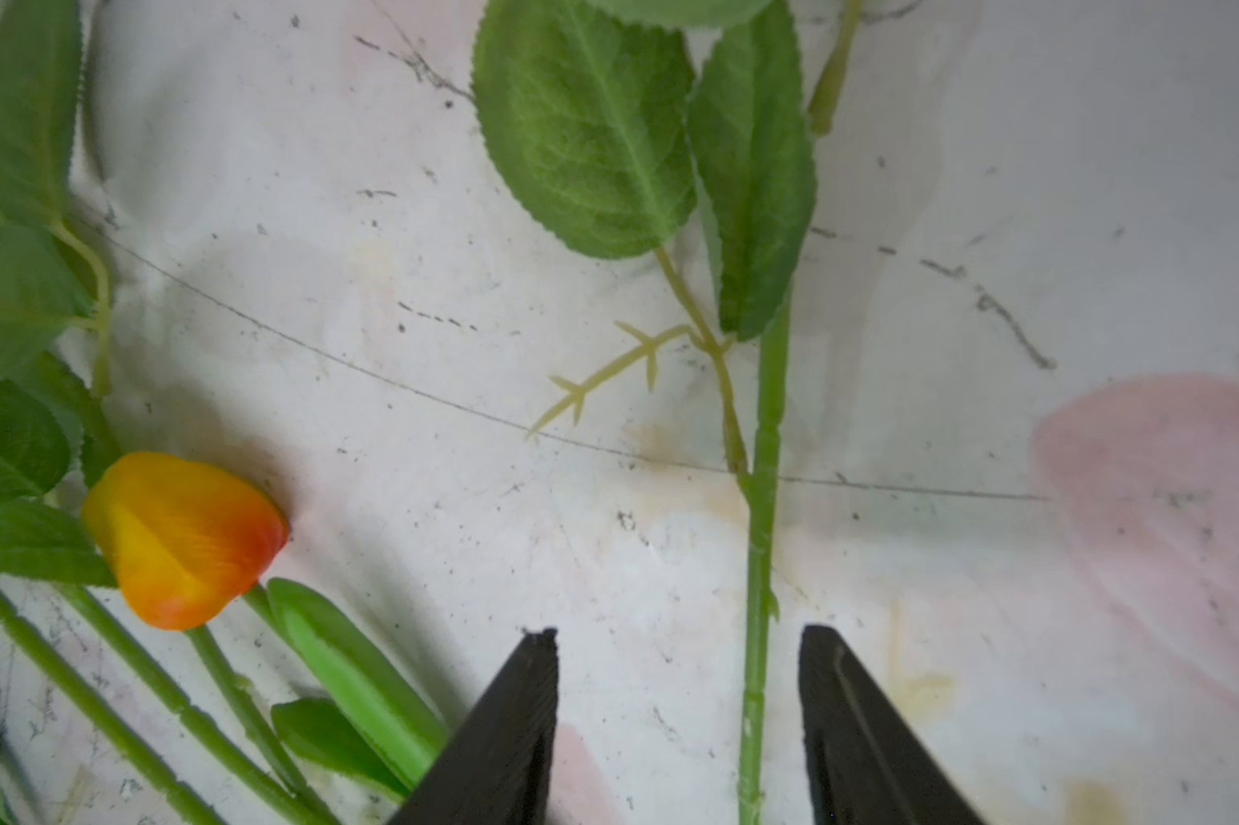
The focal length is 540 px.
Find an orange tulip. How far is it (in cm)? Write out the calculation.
Position in the image: (182, 535)
Edges: (124, 457), (237, 597)
Apparent size = sqrt((237 - 124)**2 + (597 - 457)**2) = 180 px
Actual size ~ 4.4 cm
Depth = focal length * actual size / apparent size = 540 * 4.4 / 180 = 13.2 cm
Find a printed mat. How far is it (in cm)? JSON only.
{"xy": [994, 131], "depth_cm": 9.1}
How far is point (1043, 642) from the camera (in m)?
0.11
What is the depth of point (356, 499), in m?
0.15
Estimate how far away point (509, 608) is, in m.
0.14
